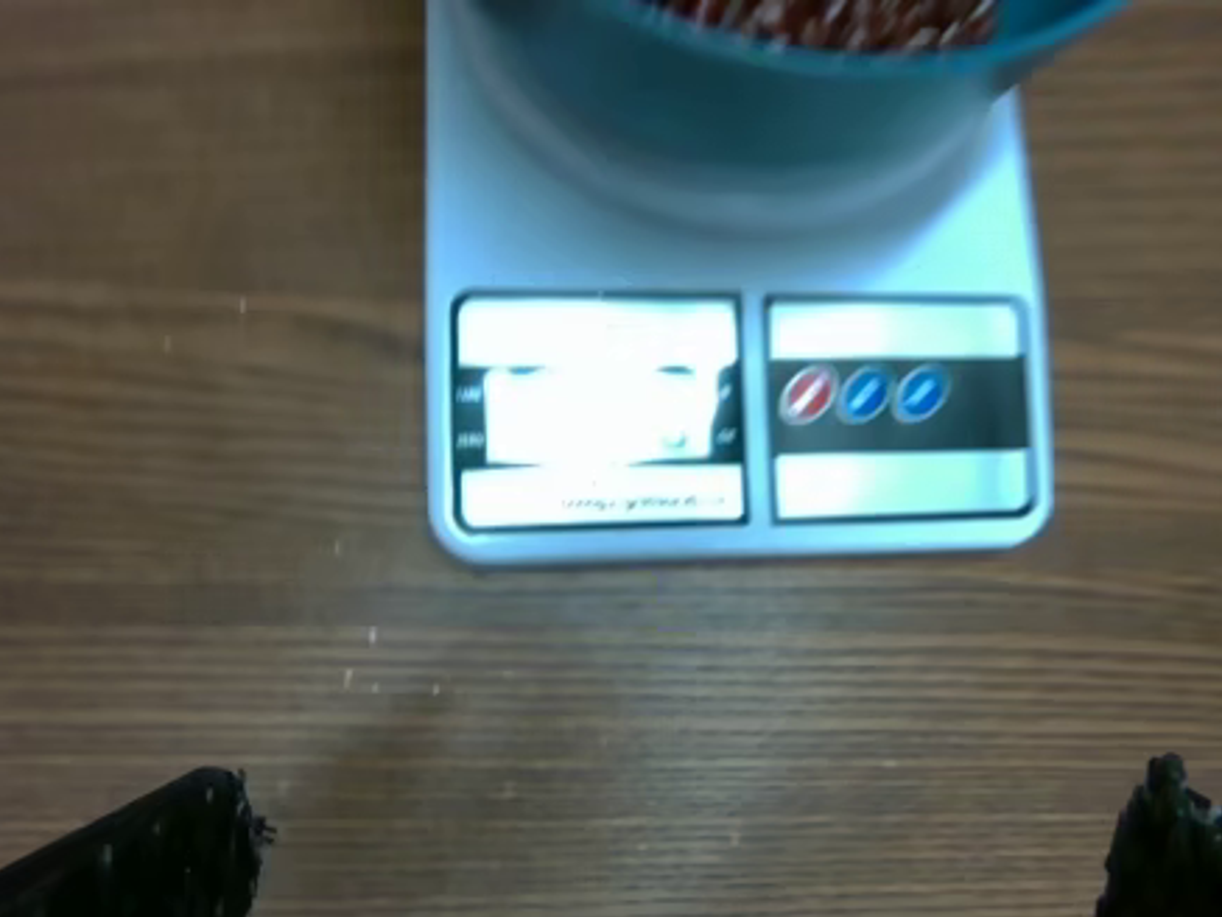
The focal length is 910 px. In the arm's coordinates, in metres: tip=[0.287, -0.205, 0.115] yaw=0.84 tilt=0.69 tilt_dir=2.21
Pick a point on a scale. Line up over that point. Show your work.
Scale: pixel (736, 362)
Spot straight below the gripper: (609, 758)
Offset right in the image ≈ 0.026 m
Offset up in the image ≈ 0.093 m
Image right, in the arm's axes = (cos(yaw), sin(yaw)) = (cos(0.84), sin(0.84)) = (0.667, 0.745)
Image up, in the arm's axes = (-sin(yaw), cos(yaw)) = (-0.745, 0.667)
Move = offset right * image right + offset up * image up = 0.026 * (0.667, 0.745) + 0.093 * (-0.745, 0.667) = (-0.052, 0.081) m
New position = tip + move = (0.287, -0.205) + (-0.052, 0.081) = (0.235, -0.124) m
Length of the move = sqrt((-0.052)^2 + 0.081^2) = 0.096 m
Lined up to begin with (within 0.02 m)? 0.096 >= 0.02, so no
